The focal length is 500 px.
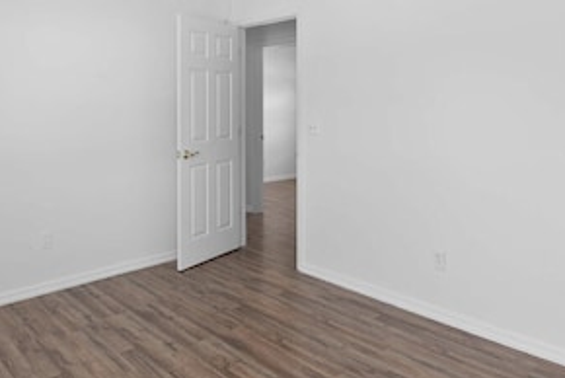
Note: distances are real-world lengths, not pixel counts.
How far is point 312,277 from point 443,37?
6.71 feet

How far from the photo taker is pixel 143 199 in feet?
13.5

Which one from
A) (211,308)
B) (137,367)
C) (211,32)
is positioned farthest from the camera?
(211,32)

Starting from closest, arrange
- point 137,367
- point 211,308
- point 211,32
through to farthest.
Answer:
point 137,367 < point 211,308 < point 211,32

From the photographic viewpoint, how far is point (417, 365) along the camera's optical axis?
279 cm

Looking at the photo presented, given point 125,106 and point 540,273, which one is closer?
point 540,273

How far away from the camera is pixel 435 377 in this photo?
8.82 ft

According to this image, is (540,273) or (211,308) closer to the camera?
(540,273)

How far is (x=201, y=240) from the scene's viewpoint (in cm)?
429

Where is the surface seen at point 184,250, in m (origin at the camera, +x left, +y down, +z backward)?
(0.82, 0.47, -4.10)

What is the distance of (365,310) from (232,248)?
1.62 m

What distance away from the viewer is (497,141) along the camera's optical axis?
2.94m

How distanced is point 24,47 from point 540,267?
352cm

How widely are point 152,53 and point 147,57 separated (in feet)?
0.22

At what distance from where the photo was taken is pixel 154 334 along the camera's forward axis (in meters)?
3.03

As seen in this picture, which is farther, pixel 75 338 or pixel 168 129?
pixel 168 129

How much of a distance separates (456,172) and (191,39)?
2.28 meters

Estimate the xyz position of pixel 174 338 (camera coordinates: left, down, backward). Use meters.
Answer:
(0.65, 0.84, -2.99)

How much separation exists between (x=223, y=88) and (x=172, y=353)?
234 cm

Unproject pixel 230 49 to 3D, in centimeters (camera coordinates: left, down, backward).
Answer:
(49, -129, -436)

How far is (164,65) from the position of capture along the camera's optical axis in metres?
4.11

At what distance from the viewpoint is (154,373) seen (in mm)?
2618

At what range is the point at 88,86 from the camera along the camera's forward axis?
3.65 m
